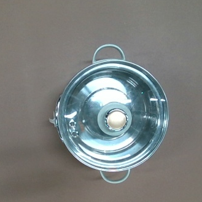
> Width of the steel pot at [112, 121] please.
245 mm.
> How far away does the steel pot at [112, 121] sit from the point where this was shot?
467 mm.
